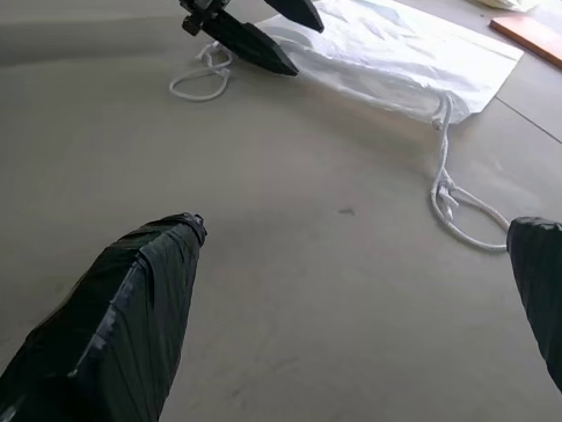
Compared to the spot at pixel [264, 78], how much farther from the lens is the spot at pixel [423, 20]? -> 13.8 cm.
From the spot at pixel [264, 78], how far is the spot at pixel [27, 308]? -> 22.4 cm.
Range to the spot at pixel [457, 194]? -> 27.2 cm.
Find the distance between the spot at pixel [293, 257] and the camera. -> 22.0 cm.
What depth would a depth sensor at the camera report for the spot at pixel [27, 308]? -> 18.6 cm.
